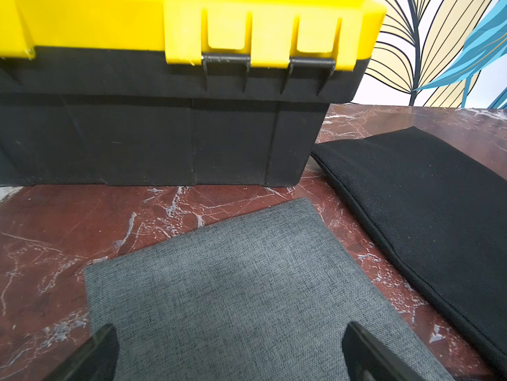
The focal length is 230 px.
What's the lateral misalignment of the grey pouch at (x=222, y=274) relative to the jaws?
0.006 metres left
In the direction the gripper is pointing, how far off is the grey pouch at (x=222, y=274)?
0.081 metres
